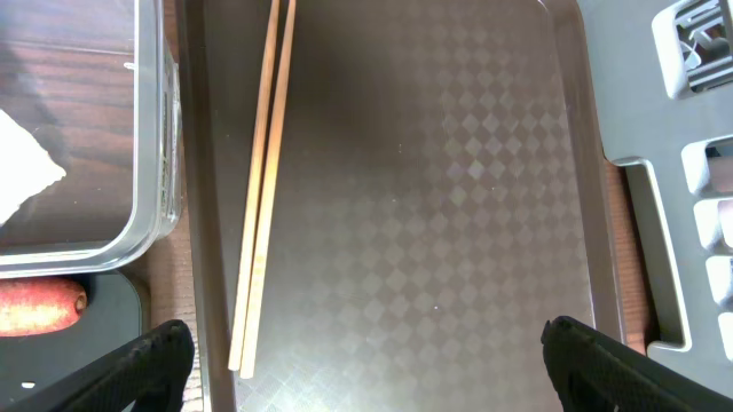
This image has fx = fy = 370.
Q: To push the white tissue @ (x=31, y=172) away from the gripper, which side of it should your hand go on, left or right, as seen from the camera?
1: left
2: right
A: 2
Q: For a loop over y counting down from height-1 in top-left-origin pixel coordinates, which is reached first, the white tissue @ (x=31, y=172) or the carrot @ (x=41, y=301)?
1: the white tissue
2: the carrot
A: 2
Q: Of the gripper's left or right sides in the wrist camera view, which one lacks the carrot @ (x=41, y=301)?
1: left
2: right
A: 2
